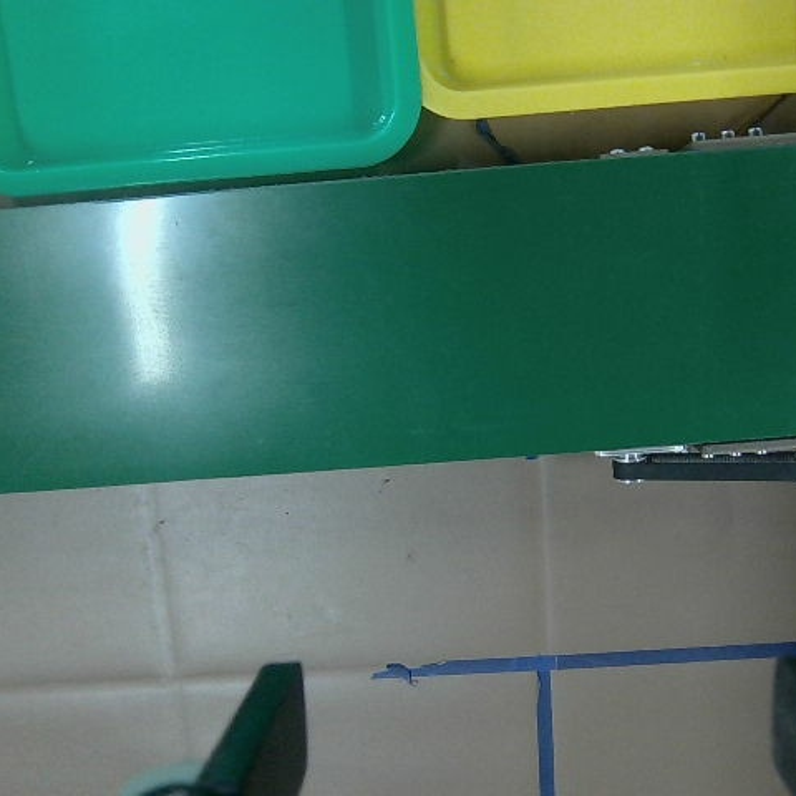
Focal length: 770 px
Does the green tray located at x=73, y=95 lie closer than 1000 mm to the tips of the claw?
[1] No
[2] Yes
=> 2
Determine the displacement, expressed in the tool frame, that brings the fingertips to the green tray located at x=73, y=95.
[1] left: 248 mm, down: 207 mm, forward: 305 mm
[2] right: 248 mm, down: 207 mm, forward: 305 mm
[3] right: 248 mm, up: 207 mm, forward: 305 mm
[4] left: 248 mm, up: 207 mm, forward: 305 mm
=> 4
